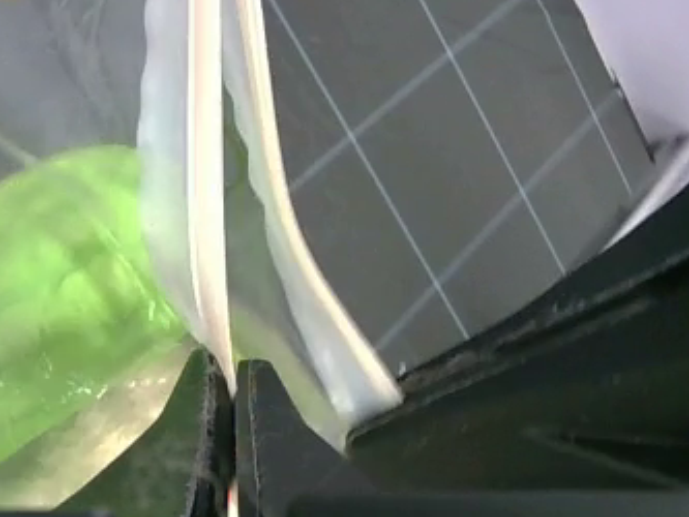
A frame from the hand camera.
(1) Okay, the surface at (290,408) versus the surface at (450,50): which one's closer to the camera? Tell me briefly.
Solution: Closer: the surface at (290,408)
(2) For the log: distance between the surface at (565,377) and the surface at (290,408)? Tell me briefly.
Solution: Straight line: 2.2 in.
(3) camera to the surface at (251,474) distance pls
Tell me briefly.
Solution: Close to 3.4 in.
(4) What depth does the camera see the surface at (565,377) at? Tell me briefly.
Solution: Depth: 5.6 in.
